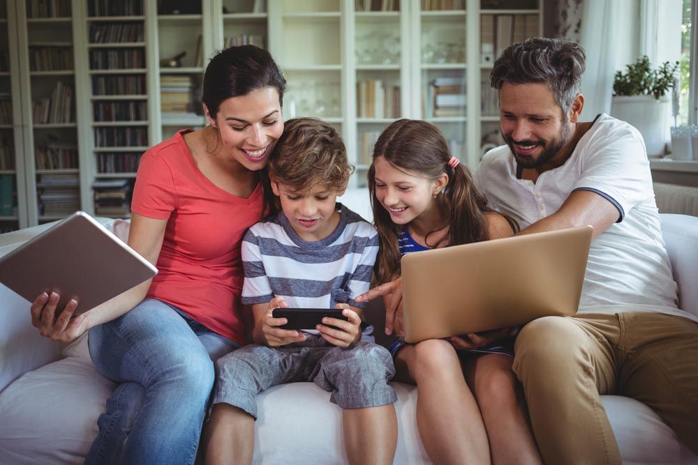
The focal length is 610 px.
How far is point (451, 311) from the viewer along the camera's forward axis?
1.17m

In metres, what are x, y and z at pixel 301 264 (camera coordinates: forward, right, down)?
(1.45, -0.11, 0.08)

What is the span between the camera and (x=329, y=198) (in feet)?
4.63

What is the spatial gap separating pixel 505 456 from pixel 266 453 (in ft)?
1.53

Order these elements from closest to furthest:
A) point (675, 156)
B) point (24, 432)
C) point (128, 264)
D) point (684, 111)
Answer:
point (128, 264), point (24, 432), point (675, 156), point (684, 111)

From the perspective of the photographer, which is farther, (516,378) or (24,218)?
(24,218)

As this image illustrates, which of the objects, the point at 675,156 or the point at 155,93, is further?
the point at 155,93

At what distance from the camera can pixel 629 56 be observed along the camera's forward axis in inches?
122

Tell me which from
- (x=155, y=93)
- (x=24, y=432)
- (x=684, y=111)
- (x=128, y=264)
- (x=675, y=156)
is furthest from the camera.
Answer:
(x=155, y=93)

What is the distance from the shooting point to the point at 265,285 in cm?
142

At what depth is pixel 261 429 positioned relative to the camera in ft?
4.04

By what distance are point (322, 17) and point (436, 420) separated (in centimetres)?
336

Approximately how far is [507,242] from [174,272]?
0.79m

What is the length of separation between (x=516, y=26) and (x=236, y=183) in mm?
3068

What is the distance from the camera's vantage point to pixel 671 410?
116 cm

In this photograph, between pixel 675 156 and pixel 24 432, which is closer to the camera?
pixel 24 432

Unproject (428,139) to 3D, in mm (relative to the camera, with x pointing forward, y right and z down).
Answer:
(1444, 188, -220)

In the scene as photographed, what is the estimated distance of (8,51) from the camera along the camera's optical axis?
4039 millimetres

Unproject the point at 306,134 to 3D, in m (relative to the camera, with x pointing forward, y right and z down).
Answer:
(1.43, -0.10, -0.23)

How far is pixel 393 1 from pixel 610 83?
1611 mm

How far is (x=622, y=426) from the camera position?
1.16 metres

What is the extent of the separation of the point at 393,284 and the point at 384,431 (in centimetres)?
33

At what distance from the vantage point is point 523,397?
3.98 ft
